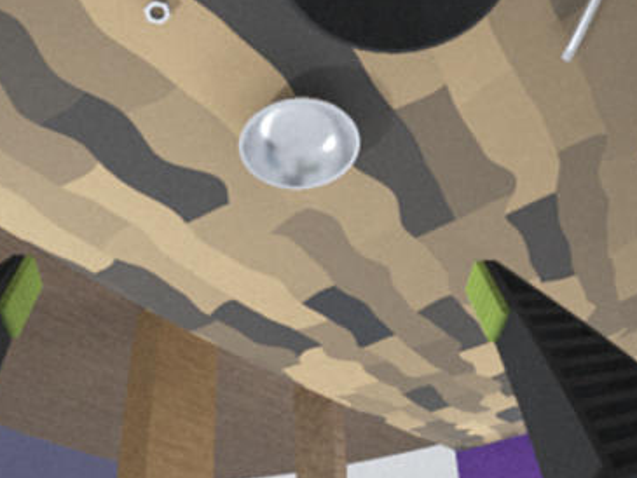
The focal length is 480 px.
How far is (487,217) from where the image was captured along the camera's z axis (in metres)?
0.503

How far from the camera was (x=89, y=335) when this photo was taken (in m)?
2.095

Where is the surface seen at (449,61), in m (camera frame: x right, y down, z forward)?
(0.103, -0.135, 0.348)

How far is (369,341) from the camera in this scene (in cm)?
72.2

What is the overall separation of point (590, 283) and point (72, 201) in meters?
0.690

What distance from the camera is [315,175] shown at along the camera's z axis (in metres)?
0.409

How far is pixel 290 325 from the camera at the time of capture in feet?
2.178

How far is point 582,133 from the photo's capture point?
412mm

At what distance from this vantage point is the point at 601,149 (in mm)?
430

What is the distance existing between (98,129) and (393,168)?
0.263m

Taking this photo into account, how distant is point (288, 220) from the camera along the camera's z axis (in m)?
0.485

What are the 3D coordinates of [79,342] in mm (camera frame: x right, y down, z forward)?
(-1175, 520, 2154)
